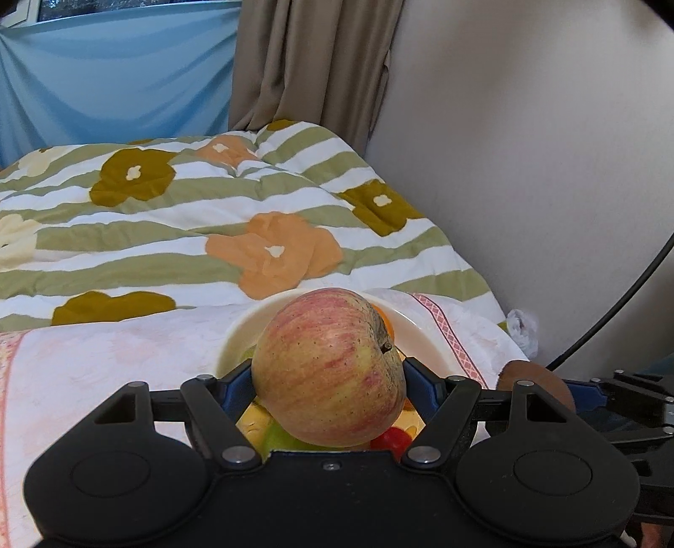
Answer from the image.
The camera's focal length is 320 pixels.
the point at (223, 173) observed depth: 28.5 inches.
the point at (203, 47) observed depth: 35.1 inches.
the point at (283, 412) observed depth: 4.6 inches.
the point at (203, 83) observed depth: 39.8 inches.
the point at (417, 181) observed depth: 44.0 inches.
the point at (382, 132) observed depth: 48.3 inches.
